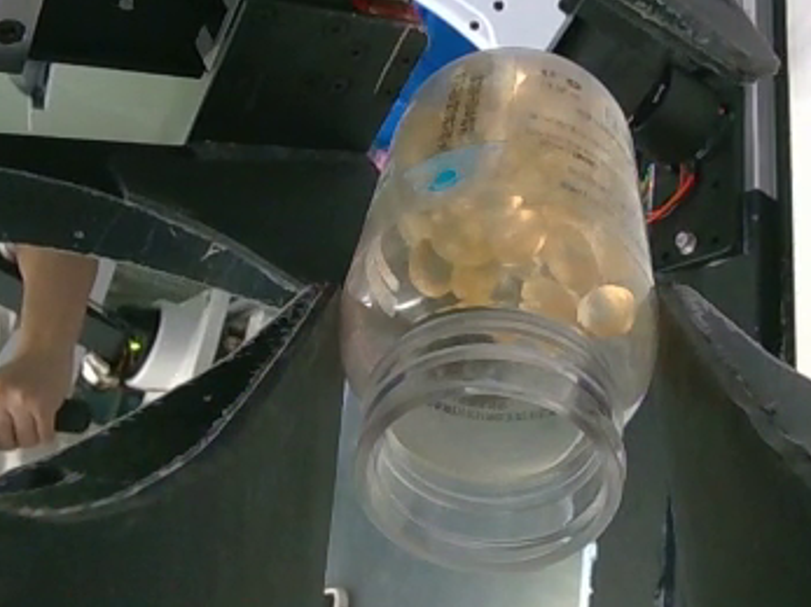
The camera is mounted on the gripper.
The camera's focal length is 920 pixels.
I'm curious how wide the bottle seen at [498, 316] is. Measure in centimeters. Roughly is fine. about 5 centimeters
